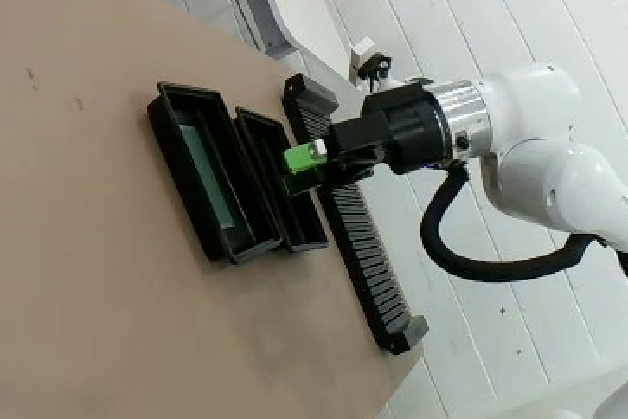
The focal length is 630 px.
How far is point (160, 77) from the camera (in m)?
0.615
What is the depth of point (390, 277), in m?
1.102
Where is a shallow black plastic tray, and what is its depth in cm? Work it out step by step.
Location: (222, 225)
Opposite edges: (177, 85), (249, 258)
Apparent span = √((249 - 177)² + (258 - 85)²) = 187 px
Physical span ≈ 19.1 cm
Distance from the camera = focal length · physical span / apparent span = 630 · 19.1 / 187 = 64.3 cm
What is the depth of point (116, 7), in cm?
57.0
